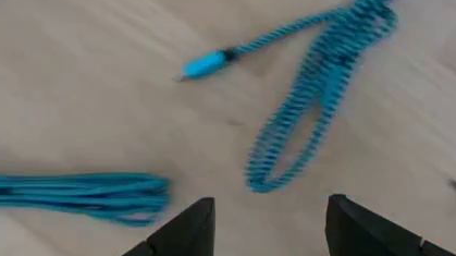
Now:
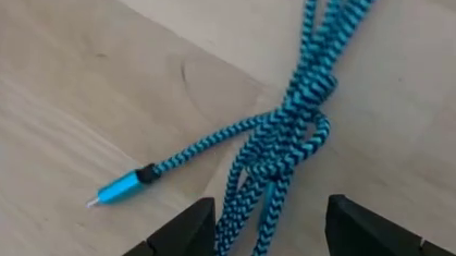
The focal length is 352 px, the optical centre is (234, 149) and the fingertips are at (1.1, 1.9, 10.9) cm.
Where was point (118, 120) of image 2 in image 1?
[196, 4]
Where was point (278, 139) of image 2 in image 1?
[350, 27]
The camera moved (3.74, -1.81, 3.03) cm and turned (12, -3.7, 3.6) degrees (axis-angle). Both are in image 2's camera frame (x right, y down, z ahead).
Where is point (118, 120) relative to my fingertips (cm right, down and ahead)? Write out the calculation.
Same point in image 1: (196, 4)
Lens distortion: small
Corrected for the turn = (196, 4) rotated by (-12, 3.7, -3.6) degrees = (214, 87)
Shift in x = 214 - 118 = 96 px
Pixels from centre = 214 - 234 = -20 px
Depth = (focal length × move right - pixels from centre × move ahead) / shift = (352 × 3.74 - (-20) × 3.03) / 96 = (1316.48 - (-60.6)) / 96 = 1377.08 / 96 = 14.3 cm
Right of the camera = (x - centre x) × depth / focal length = (118 - 234) × 14.3 / 352 = -4.7 cm
Down from the camera = (y - centre y) × depth / focal length = (120 - 149) × 14.3 / 352 = -1.2 cm
Offset = (right, down, depth) - fingertips = (-4.7, -1.2, 14.3) - (1.1, 1.9, 10.9) = (-5.8, -3.1, 3.4) cm
Between the fingers? no
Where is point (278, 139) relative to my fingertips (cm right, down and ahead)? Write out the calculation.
Same point in image 1: (350, 27)
Lens distortion: small
Corrected for the turn = (350, 27) rotated by (-12, 3.7, -3.6) degrees = (364, 96)
Shift in x = 364 - 278 = 86 px
Pixels from centre = 364 - 234 = 130 px
Depth = (focal length × move right - pixels from centre × move ahead) / shift = (352 × 3.74 - 130 × 3.03) / 86 = (1316.48 - 393.9) / 86 = 922.58 / 86 = 10.7 cm
Right of the camera = (x - centre x) × depth / focal length = (278 - 234) × 10.7 / 352 = 1.3 cm
Down from the camera = (y - centre y) × depth / focal length = (139 - 149) × 10.7 / 352 = -0.3 cm
Offset = (right, down, depth) - fingertips = (1.3, -0.3, 10.7) - (1.1, 1.9, 10.9) = (0.2, -2.2, -0.2) cm
Between the fingers? no
